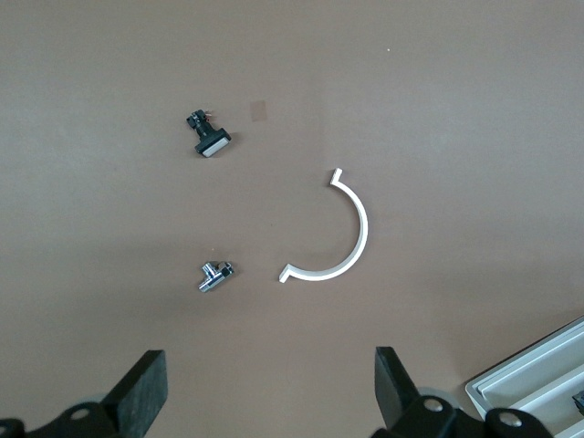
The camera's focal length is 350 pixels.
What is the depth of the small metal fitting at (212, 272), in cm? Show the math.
Actual span ≈ 3.4 cm
Edges: (206, 264), (219, 282)
Span in pixels = √((219 - 206)² + (282 - 264)²) = 22 px
Depth = focal length · actual span / span in pixels = 350 · 3.4 / 22 = 54.1 cm
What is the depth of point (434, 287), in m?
0.57
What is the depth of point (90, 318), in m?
0.56
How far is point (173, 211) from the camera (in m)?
0.55
